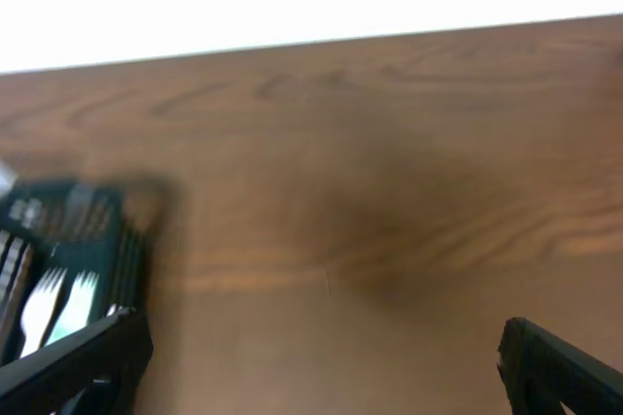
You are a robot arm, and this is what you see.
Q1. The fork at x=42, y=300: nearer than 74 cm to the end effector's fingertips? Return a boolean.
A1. True

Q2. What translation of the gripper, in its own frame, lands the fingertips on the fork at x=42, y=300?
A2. Left 25.9 cm, down 15.0 cm, forward 20.1 cm

